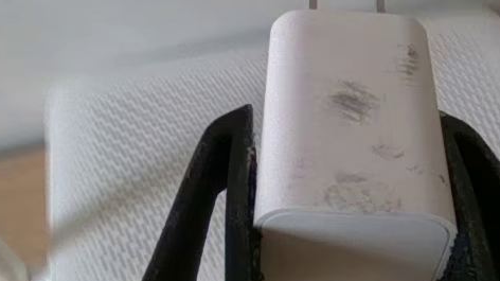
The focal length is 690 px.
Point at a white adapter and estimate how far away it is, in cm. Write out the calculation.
Location: (356, 223)
Edge pixels: (255, 196), (451, 196)
Apparent size = 451 − 255 = 196 px
True size ≈ 2.9 cm
Distance from the camera = focal length × true size / apparent size = 690 × 2.9 / 196 = 10.2 cm
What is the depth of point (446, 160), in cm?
11.3
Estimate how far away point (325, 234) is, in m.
0.102
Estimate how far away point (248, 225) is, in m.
0.101
